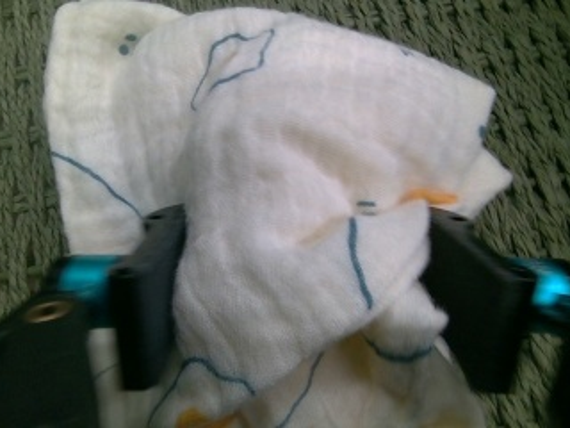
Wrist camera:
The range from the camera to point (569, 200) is 14.2 cm.
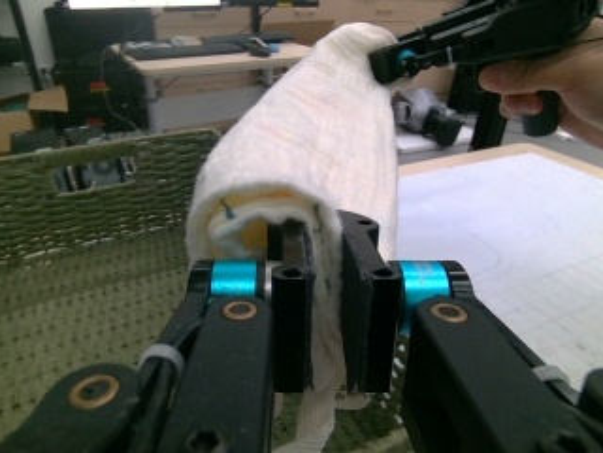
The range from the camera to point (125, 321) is 35.3 cm.
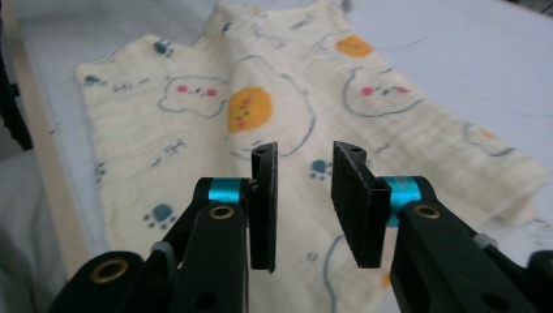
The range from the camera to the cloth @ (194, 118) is 21.1 cm.
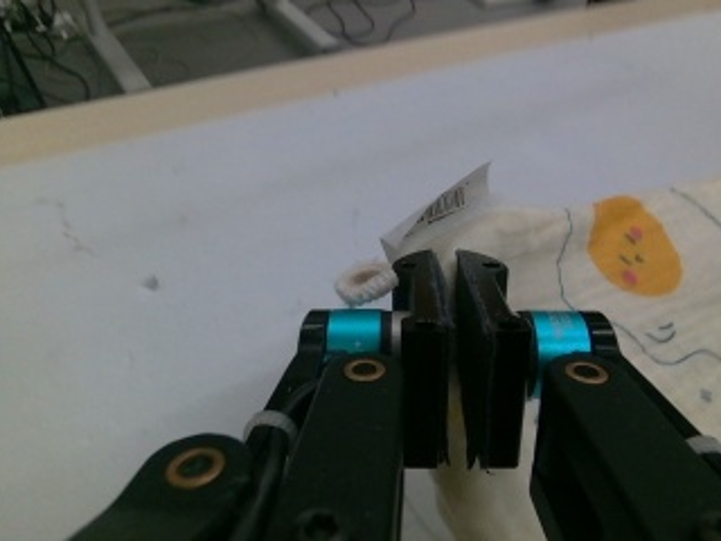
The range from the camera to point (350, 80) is 28.9 cm.
